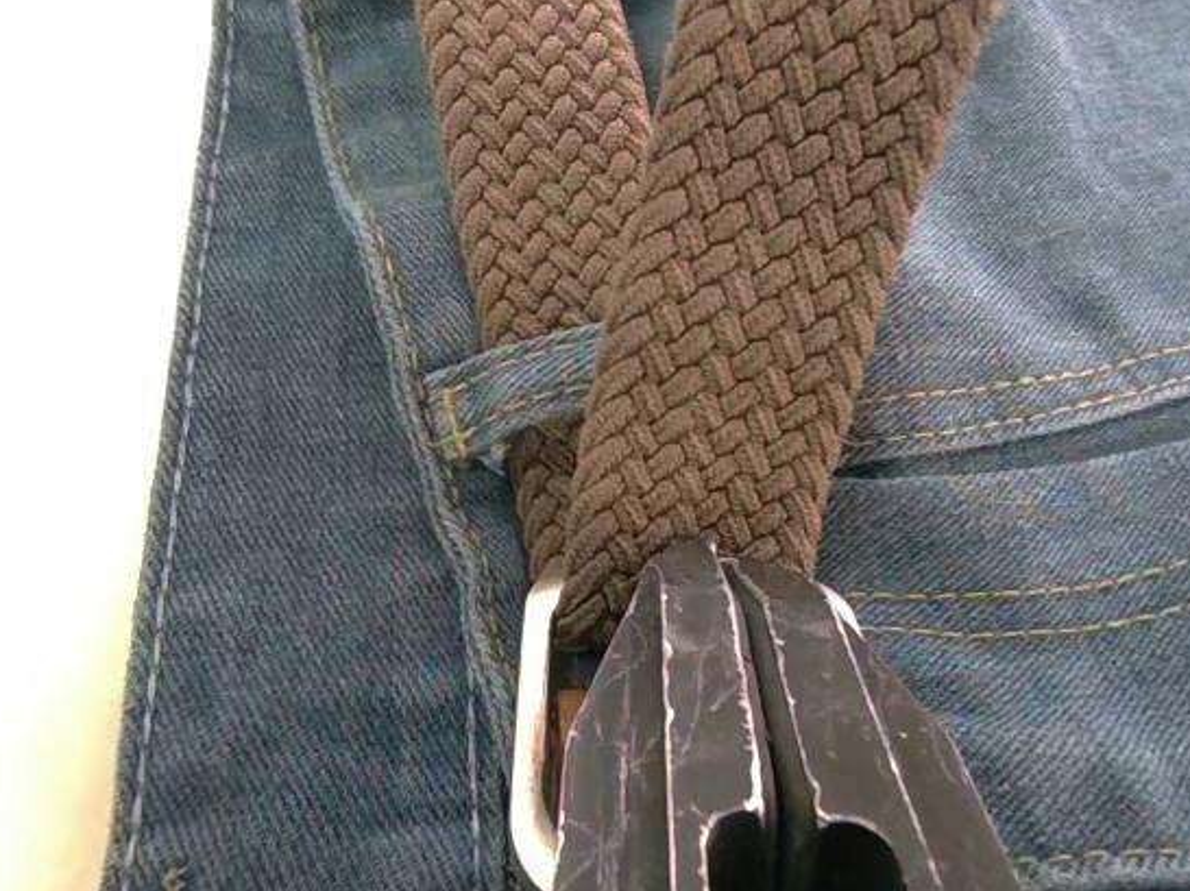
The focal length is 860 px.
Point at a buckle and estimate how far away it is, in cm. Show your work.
Position in the image: (535, 726)
Endpoints: (532, 882), (541, 573)
Size in pixels = √((541 − 532)² + (882 − 573)²) = 309 px
Physical size ≈ 3.3 cm
Distance = focal length × physical size / size in pixels = 860 × 3.3 / 309 = 9.2 cm
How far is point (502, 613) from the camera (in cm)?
10.2
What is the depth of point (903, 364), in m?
0.12
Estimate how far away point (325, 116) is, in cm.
13.5
